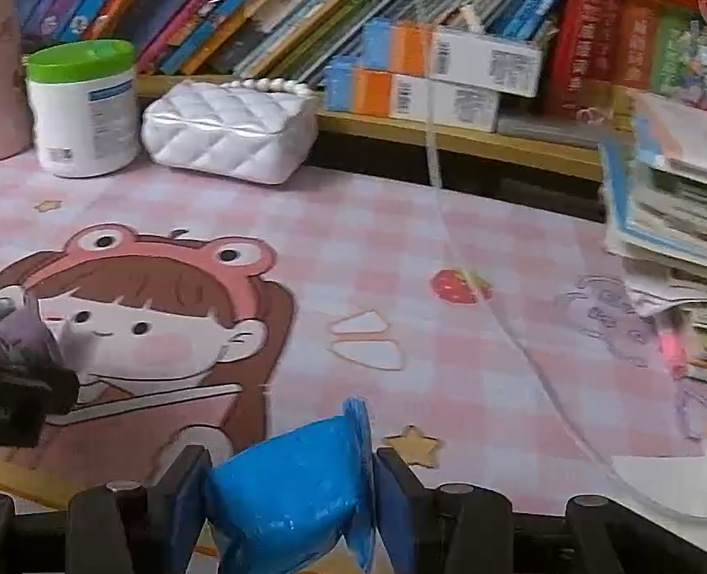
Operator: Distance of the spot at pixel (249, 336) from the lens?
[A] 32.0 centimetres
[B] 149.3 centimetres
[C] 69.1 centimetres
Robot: A
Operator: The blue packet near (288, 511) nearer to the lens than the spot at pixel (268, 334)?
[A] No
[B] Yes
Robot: B
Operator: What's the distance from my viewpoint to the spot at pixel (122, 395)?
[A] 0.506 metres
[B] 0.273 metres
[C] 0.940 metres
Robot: B
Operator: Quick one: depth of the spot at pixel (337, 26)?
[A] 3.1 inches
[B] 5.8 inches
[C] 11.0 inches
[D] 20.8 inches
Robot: D
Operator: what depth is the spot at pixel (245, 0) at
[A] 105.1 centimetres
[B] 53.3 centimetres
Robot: B
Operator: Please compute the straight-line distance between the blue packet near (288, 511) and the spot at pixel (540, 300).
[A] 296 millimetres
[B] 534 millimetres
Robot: A
